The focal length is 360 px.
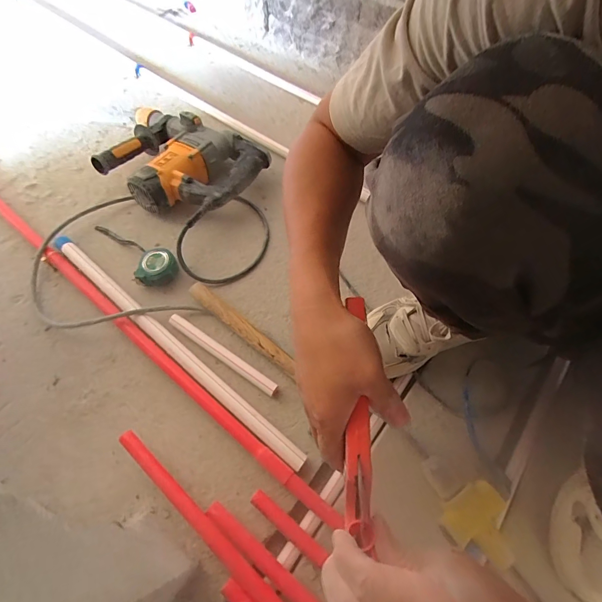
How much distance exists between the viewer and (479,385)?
55.4 centimetres

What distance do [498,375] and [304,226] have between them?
1.385 ft

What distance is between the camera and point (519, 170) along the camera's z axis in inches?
5.94

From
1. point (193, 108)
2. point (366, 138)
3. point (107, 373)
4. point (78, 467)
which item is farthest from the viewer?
point (193, 108)

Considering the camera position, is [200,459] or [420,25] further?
[200,459]

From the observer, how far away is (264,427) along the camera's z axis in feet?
1.65

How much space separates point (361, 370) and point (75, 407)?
0.48m

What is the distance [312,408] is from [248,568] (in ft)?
0.88

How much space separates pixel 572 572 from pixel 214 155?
0.86m

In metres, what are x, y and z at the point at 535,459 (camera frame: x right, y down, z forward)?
(0.336, 0.226, 0.516)

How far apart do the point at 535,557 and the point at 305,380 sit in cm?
41.6

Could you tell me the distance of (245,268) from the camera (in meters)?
0.67

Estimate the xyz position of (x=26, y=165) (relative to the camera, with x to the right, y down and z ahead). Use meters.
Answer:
(-0.616, -0.304, 0.802)

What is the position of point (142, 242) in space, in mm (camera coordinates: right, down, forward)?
(-305, -112, 691)

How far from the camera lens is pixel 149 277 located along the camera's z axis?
0.61m

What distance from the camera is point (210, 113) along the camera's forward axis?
895mm

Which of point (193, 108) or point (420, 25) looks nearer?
point (420, 25)

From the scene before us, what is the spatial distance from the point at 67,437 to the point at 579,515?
2.255 ft

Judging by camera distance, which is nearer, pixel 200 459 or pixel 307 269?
pixel 307 269

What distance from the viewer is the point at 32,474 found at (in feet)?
1.60

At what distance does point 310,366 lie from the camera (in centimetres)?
29.3

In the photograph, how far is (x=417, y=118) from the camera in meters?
0.18

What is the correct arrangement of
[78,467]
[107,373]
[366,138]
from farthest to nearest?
[107,373] > [78,467] > [366,138]
